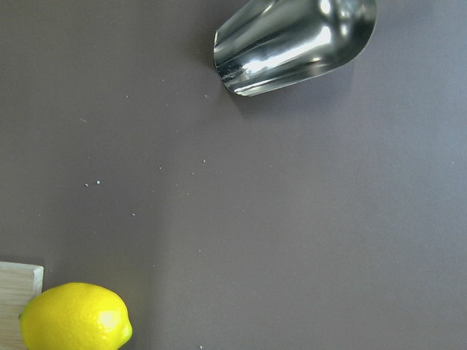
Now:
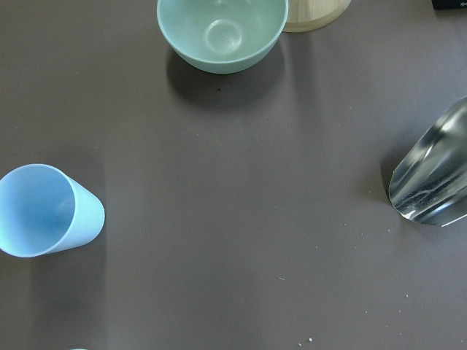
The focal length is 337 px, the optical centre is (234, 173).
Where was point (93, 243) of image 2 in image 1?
out of view
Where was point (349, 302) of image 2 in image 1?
[146, 155]
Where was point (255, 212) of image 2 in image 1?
[70, 47]
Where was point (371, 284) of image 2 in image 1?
[173, 143]
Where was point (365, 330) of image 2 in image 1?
[154, 184]
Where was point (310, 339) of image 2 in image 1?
[98, 181]
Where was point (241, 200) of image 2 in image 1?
[58, 30]
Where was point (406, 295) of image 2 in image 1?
[204, 160]
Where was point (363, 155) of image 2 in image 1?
[203, 12]
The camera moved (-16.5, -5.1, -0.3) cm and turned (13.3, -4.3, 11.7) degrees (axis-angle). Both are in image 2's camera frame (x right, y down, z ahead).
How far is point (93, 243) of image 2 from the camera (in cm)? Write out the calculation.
In image 1: out of view, so can't triangulate
Estimated depth ≈ 34.8 cm
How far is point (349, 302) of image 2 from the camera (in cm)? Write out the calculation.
In image 1: (146, 155)
Lens distortion: small
Corrected for the turn = (146, 155) rotated by (-13.3, 4.3, -11.7) degrees = (177, 249)
Shift in x = 177 - 349 = -172 px
Pixels from centre = 177 - 234 = -57 px
Depth = (focal length · move right - pixels from centre · move ahead) / shift = (337 · (-16.5) - (-57) · (-0.3)) / (-172) = (-5560.5 - 17.1) / (-172) = -5577.6 / (-172) = 32.4 cm
